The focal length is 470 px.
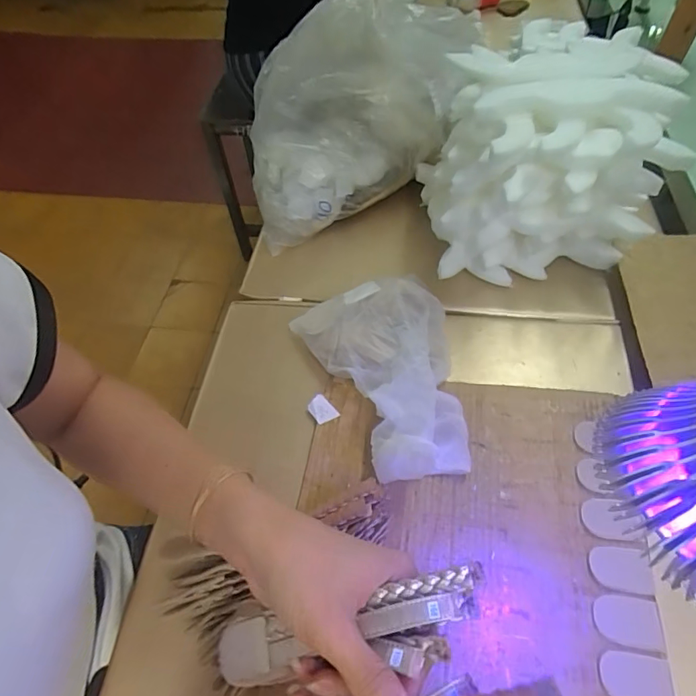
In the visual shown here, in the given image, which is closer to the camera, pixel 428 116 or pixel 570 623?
pixel 570 623

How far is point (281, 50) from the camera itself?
55.0 centimetres

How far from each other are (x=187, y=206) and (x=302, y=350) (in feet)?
4.392

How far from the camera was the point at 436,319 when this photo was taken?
0.505m

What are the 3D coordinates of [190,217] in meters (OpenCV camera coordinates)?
(-0.530, -0.447, 1.616)

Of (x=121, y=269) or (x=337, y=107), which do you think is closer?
(x=337, y=107)

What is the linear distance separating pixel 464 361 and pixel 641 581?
0.772 feet

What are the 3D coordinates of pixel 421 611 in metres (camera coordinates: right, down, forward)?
(0.037, 0.130, 0.233)

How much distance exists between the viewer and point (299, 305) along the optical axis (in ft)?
1.789

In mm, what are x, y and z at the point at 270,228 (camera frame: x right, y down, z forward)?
(-96, -151, 593)

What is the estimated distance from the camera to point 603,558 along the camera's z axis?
0.367 meters

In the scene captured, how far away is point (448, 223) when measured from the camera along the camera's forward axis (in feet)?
1.640

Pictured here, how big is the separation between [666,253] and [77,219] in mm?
1730

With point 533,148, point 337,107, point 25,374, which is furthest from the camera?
point 337,107

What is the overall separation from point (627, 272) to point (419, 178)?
28.1cm

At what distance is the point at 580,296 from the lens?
540 mm

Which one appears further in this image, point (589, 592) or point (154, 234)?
point (154, 234)

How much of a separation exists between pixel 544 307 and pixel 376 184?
0.254 meters

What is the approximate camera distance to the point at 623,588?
0.352m

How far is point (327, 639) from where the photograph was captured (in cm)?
22.1

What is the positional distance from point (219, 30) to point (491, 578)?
2.511 meters

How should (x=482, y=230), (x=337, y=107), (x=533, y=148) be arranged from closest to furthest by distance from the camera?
1. (x=533, y=148)
2. (x=482, y=230)
3. (x=337, y=107)

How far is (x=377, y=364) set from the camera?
17.67 inches
